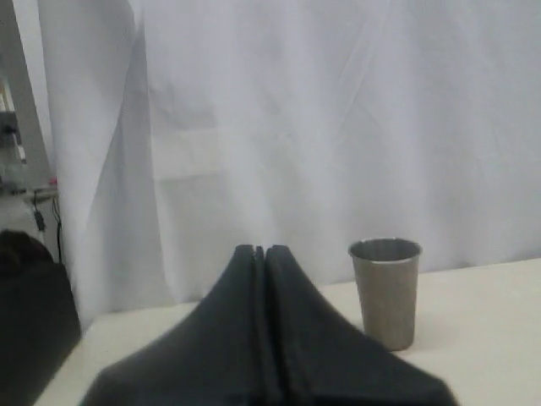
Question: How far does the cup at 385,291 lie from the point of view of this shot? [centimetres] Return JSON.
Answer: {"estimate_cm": 50.7}

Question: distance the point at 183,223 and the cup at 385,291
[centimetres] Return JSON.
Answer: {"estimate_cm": 34.2}

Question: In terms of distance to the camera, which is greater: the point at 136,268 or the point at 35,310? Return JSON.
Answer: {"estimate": "point at 136,268"}

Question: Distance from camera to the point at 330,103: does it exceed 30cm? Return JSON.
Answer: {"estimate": true}

